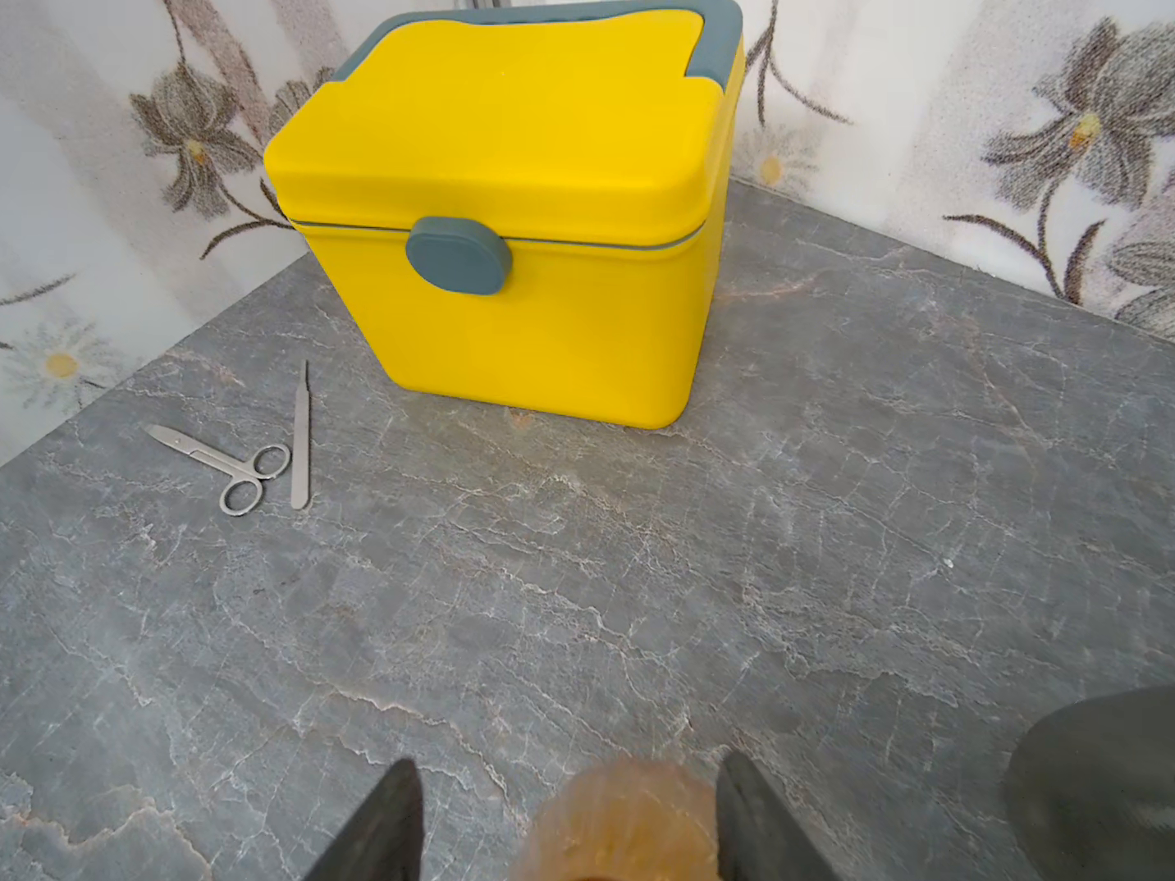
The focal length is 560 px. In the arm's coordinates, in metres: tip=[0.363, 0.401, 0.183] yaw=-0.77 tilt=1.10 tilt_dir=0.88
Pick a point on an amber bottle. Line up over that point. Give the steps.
Amber bottle: at (610, 851)
Spot straight below the gripper: (624, 865)
Gap right in the picture ≈ -0.006 m
Gap up in the picture ≈ 0.004 m
Picture right, in the arm's axes = (cos(yaw), sin(yaw)) = (cos(-0.77), sin(-0.77)) = (0.718, -0.696)
Picture up, in the arm's axes = (-sin(yaw), cos(yaw)) = (0.696, 0.718)
Move = gap right * picture right + gap up * picture up = -0.006 * (0.718, -0.696) + 0.004 * (0.696, 0.718) = (-0.002, 0.007) m
Goal = tip + move = (0.363, 0.401) + (-0.002, 0.007) = (0.361, 0.408) m
Distance to move = sqrt((-0.002)^2 + 0.007^2) = 0.007 m
Lined up before moving (within 0.02 m)? 0.007 < 0.02, so yes
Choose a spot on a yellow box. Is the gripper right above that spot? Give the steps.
Yellow box: at (526, 256)
Spot straight below the gripper: (624, 865)
Gap right in the picture ≈ -0.023 m
Gap up in the picture ≈ 0.209 m
Picture right, in the arm's axes = (cos(yaw), sin(yaw)) = (cos(-0.77), sin(-0.77)) = (0.718, -0.696)
Picture up, in the arm's axes = (-sin(yaw), cos(yaw)) = (0.696, 0.718)
Move = gap right * picture right + gap up * picture up = -0.023 * (0.718, -0.696) + 0.209 * (0.696, 0.718) = (0.129, 0.166) m
Goal = tip + move = (0.363, 0.401) + (0.129, 0.166) = (0.492, 0.567) m
Distance to move = sqrt(0.129^2 + 0.166^2) = 0.210 m
Lined up (within 0.02 m)? 0.210 >= 0.02, so no
